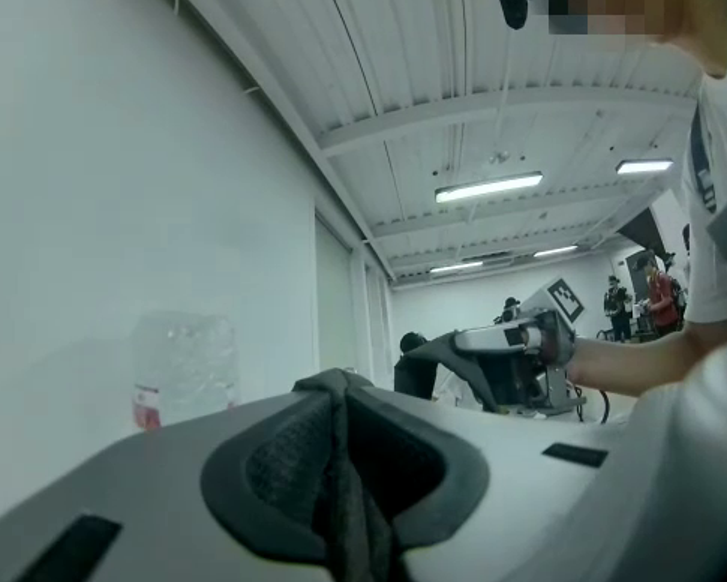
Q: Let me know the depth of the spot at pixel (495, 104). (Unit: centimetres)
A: 123.5 centimetres
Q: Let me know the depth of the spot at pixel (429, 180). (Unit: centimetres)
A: 240.7 centimetres
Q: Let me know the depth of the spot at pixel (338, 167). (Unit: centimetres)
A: 205.1 centimetres
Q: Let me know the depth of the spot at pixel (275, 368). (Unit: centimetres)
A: 104.0 centimetres
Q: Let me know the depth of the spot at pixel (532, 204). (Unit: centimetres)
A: 280.5 centimetres
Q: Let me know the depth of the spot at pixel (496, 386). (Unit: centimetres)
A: 24.1 centimetres
